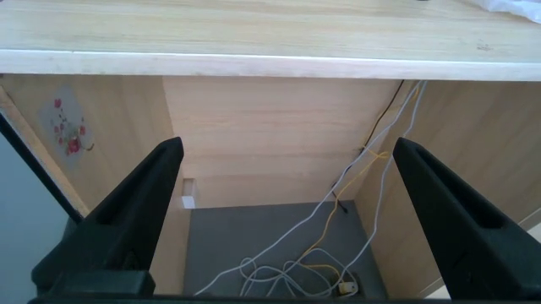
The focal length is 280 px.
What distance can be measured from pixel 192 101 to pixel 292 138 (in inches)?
13.66

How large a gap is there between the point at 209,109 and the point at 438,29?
24.62 inches

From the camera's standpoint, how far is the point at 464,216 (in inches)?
3.42

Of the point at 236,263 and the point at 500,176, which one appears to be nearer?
the point at 500,176

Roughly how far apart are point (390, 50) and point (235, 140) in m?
0.69

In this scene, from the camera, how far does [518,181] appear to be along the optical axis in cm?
56.6

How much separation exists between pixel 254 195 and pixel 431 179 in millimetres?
1063

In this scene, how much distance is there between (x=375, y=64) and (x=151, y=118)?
515 mm

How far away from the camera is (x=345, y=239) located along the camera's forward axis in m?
1.13

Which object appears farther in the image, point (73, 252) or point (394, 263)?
point (394, 263)

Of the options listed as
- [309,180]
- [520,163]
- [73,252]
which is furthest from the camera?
[309,180]

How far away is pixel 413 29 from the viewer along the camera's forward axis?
0.27m

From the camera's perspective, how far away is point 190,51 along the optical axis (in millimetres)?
222

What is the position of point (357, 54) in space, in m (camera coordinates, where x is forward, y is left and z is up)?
(0.238, -0.077, 0.091)

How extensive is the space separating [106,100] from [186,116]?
39.0cm

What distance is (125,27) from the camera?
0.798 feet

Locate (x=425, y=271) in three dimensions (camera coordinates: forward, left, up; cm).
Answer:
(83.4, -47.2, -33.1)

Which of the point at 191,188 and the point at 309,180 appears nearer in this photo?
the point at 191,188

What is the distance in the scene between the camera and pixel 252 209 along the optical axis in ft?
3.80

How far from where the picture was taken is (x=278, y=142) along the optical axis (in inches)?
36.89

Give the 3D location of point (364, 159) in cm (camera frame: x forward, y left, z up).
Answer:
(104.9, -36.3, 0.5)

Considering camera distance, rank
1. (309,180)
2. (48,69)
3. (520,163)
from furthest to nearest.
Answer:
(309,180)
(520,163)
(48,69)

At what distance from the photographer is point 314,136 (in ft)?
3.08
